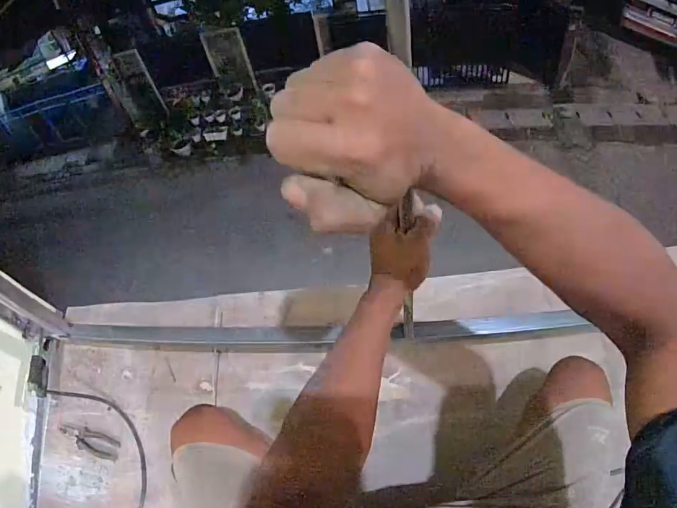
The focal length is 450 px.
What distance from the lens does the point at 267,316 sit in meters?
0.976

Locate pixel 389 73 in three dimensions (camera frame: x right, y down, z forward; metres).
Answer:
(0.028, -0.100, 0.232)

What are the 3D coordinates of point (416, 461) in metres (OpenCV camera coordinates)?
(0.143, 0.389, 0.761)

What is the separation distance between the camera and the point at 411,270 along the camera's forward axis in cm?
46.8

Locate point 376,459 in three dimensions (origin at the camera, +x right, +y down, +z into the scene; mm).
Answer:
(69, 385, 767)

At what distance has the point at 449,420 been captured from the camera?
0.757 meters

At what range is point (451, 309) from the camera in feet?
2.724

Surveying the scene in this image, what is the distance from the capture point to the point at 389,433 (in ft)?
2.634

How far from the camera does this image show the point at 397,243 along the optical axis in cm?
46.5

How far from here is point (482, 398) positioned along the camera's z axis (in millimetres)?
764

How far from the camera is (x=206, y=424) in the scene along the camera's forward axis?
640mm

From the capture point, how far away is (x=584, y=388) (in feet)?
1.980
